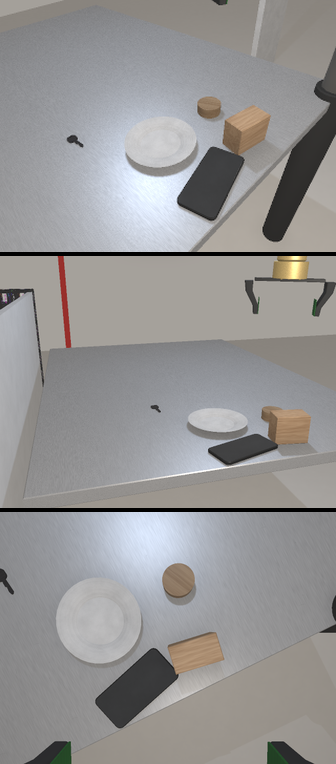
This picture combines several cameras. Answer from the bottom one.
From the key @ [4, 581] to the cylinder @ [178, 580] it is 32 cm.
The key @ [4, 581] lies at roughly 42 cm from the camera.
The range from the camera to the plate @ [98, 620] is 42 cm.
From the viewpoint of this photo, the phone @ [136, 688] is 42 cm away.
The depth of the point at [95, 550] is 42 cm.
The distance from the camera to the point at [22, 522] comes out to 42 cm.
